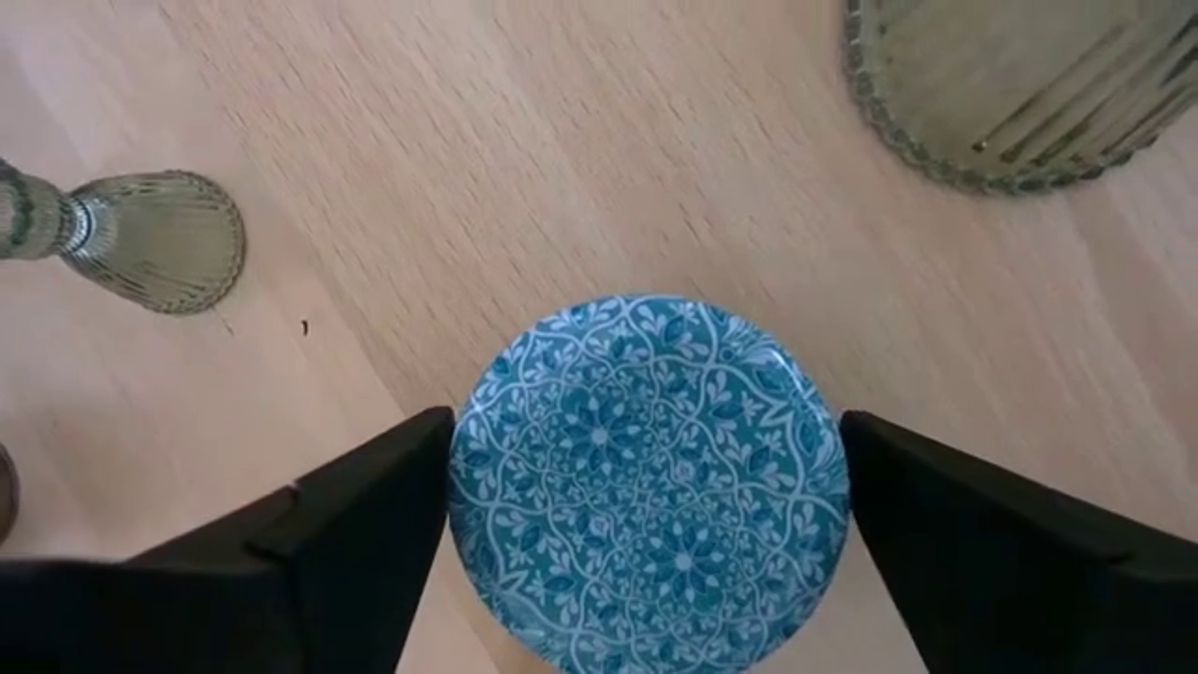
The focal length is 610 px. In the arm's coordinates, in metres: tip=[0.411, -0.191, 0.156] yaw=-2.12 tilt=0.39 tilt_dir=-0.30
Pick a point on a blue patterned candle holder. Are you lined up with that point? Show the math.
Blue patterned candle holder: pixel (650, 485)
Going straight down, the gripper lands at: (654, 438)
Offset right in the image ≈ -0.001 m
Offset up in the image ≈ -0.003 m
Image right, in the arm's axes = (cos(yaw), sin(yaw)) = (cos(-2.12), sin(-2.12)) = (-0.522, -0.853)
Image up, in the arm's axes = (-sin(yaw), cos(yaw)) = (0.853, -0.522)
Move = offset right × image right + offset up × image up = -0.001 × (-0.522, -0.853) + (-0.003) × (0.853, -0.522) = (-0.002, 0.002) m
Goal = tip + move = (0.411, -0.191) + (-0.002, 0.002) = (0.409, -0.189) m
Distance to move = √((-0.002)² + 0.002²) = 0.003 m
Lined up (within 0.02 m)? 0.003 < 0.02, so yes
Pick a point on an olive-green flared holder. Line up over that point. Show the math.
Olive-green flared holder: pixel (165, 238)
Going straight down, the gripper lands at: (654, 438)
Offset right in the image ≈ -0.215 m
Offset up in the image ≈ 0.063 m
Image right, in the arm's axes = (cos(yaw), sin(yaw)) = (cos(-2.12), sin(-2.12)) = (-0.522, -0.853)
Image up, in the arm's axes = (-sin(yaw), cos(yaw)) = (0.853, -0.522)
Move = offset right × image right + offset up × image up = -0.215 × (-0.522, -0.853) + 0.063 × (0.853, -0.522) = (0.166, 0.151) m
Goal = tip + move = (0.411, -0.191) + (0.166, 0.151) = (0.577, -0.040) m
Distance to move = √(0.166² + 0.151²) = 0.224 m
Lined up to begin with (within 0.02 m)? 0.224 ≥ 0.02, so no
